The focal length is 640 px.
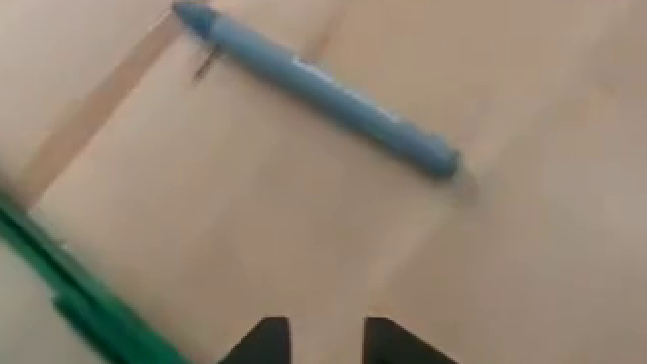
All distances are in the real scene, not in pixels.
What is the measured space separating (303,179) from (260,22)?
47mm

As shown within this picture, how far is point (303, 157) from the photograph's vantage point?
0.17m

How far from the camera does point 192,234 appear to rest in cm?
17.2

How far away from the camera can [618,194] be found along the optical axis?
0.17m

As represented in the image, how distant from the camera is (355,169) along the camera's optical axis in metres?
0.17

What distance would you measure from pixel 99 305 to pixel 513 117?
0.12m

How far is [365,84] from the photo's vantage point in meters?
0.18

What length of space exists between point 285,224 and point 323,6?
6.2 cm

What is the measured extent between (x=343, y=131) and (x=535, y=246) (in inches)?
2.29

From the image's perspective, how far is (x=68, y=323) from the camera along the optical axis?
16.8cm

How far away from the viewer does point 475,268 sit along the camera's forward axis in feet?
0.55

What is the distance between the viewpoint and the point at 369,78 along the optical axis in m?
0.18

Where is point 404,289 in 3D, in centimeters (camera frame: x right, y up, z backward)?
(2.1, -2.8, -16.6)

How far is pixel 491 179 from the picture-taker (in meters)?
0.17

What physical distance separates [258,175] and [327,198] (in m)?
0.02

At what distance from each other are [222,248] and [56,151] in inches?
2.22

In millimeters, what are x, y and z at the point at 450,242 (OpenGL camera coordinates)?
(32, -16, -169)

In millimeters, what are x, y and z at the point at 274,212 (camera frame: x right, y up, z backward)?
(-14, -8, -172)
